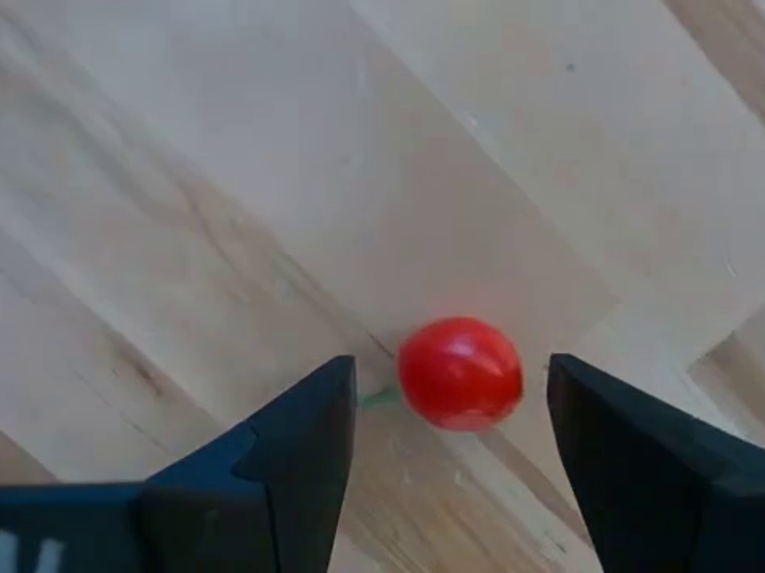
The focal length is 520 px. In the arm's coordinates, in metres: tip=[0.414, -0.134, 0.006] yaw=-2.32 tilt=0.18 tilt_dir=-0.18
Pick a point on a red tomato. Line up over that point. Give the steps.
Red tomato: at (458, 360)
Where the gripper would land: (460, 378)
Error right in the image ≈ 0.000 m
Error up in the image ≈ 0.006 m
Image right, in the arm's axes = (cos(yaw), sin(yaw)) = (cos(-2.32), sin(-2.32)) = (-0.681, -0.732)
Image up, in the arm's axes = (-sin(yaw), cos(yaw)) = (0.732, -0.681)
Move = error right * image right + error up * image up = 0.000 * (-0.681, -0.732) + 0.006 * (0.732, -0.681) = (0.004, -0.004) m
Goal = tip + move = (0.414, -0.134) + (0.004, -0.004) = (0.418, -0.138) m
Distance to move = sqrt(0.004^2 + (-0.004)^2) = 0.006 m
Lined up before moving (within 0.02 m)? 0.006 < 0.02, so yes
